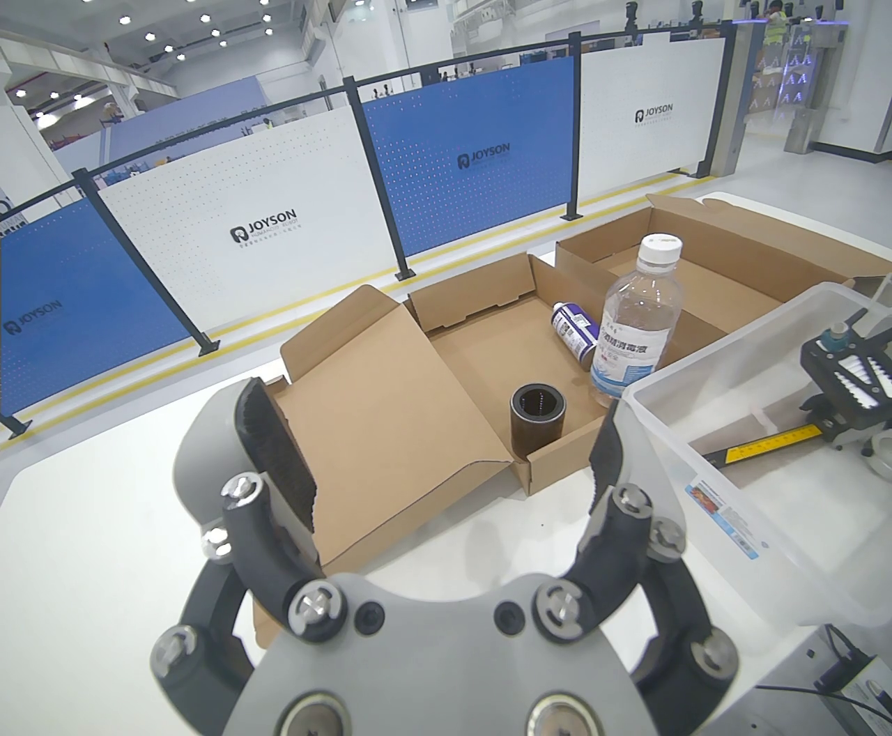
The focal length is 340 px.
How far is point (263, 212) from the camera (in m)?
1.973
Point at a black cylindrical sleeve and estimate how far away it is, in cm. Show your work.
Position in the image: (536, 417)
Edge pixels: (510, 422), (564, 422)
Size in pixels = 564 - 510 = 54 px
Real size ≈ 4.8 cm
Depth = focal length × real size / size in pixels = 340 × 4.8 / 54 = 30.2 cm
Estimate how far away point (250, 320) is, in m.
2.376
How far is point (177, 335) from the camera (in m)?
2.218
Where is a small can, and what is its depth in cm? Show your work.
Position in the image: (572, 328)
Edge pixels: (564, 342), (592, 320)
Size in pixels = √((592 - 564)² + (342 - 320)²) = 36 px
Real size ≈ 4.3 cm
Depth = focal length × real size / size in pixels = 340 × 4.3 / 36 = 40.6 cm
